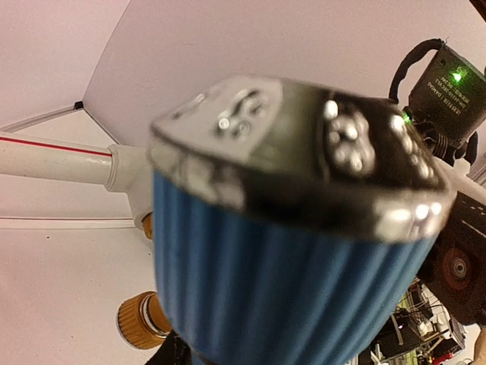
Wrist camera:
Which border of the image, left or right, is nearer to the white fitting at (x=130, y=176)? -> left
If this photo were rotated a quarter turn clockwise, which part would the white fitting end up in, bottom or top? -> top
